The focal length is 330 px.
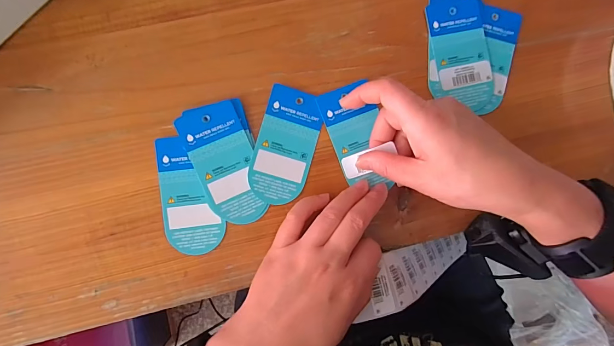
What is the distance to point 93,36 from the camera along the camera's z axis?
0.831 ft

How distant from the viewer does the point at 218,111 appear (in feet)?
0.835

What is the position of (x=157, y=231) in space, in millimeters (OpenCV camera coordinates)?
(-117, 46, 255)

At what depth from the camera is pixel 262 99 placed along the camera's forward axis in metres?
0.265

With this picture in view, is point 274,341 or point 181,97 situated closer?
point 274,341

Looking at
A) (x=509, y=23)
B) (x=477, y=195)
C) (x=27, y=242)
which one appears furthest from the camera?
(x=509, y=23)

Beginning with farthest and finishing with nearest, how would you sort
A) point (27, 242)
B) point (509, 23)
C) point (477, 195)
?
point (509, 23) > point (27, 242) > point (477, 195)

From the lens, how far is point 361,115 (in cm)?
26.8

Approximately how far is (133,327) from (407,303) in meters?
0.691

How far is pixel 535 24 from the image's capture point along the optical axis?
279 mm

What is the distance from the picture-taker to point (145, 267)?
0.257 m

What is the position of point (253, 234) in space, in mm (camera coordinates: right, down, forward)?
(-43, 50, 263)

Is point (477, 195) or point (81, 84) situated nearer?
point (477, 195)

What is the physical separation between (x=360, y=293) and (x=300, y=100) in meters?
0.155

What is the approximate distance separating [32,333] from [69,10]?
0.823 feet

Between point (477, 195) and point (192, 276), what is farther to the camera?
point (192, 276)

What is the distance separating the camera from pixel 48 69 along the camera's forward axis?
9.84 inches

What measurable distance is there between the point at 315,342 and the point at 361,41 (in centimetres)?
23.1

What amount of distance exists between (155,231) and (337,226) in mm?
143

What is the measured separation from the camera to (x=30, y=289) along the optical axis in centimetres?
24.9

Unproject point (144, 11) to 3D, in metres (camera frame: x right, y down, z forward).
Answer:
(-0.128, -0.128, 0.258)

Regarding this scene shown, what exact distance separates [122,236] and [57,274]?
56 millimetres

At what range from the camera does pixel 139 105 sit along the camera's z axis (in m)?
0.254
